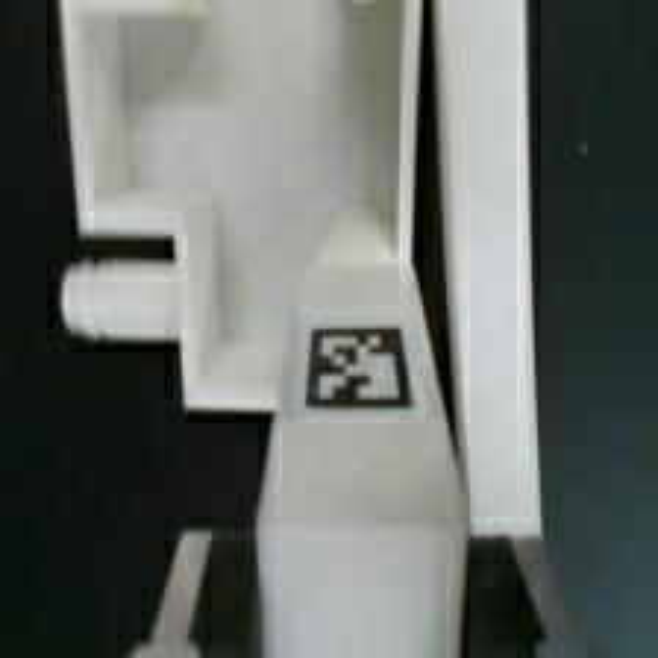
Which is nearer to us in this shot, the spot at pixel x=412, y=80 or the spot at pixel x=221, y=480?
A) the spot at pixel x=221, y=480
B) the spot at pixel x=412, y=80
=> B
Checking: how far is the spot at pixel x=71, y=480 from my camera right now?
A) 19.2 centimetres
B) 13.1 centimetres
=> A
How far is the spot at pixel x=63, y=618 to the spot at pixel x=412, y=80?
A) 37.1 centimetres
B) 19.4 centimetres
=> B
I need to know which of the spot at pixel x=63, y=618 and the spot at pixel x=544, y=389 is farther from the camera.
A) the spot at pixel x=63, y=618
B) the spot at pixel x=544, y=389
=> A
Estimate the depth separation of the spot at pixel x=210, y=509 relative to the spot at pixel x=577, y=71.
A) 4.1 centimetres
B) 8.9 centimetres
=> A
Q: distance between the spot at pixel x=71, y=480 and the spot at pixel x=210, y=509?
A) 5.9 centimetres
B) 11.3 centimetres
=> A
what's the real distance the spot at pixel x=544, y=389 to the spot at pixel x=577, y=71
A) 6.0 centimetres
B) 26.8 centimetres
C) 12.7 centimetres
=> A
